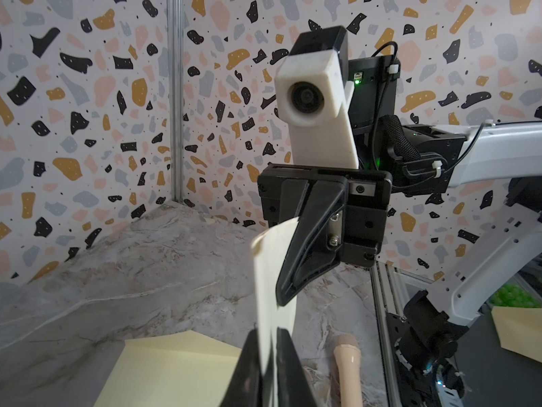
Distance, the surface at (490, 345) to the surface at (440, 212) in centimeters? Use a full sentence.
Taking depth into account, the surface at (490, 345) and the surface at (440, 212) are 32.2 centimetres apart.

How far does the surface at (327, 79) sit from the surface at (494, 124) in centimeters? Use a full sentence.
The Euclidean distance from the surface at (494, 124) to the surface at (327, 79) measures 26.1 centimetres.

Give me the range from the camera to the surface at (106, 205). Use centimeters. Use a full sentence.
Seen from the camera, the surface at (106, 205) lies at a depth of 59.9 centimetres.

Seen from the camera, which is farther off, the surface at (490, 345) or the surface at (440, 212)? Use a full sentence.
Of the two, the surface at (490, 345) and the surface at (440, 212), the farther is the surface at (440, 212).

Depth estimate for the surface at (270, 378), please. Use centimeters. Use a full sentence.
The range from the camera to the surface at (270, 378) is 7.6 centimetres.

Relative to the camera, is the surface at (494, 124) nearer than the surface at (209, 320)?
Yes

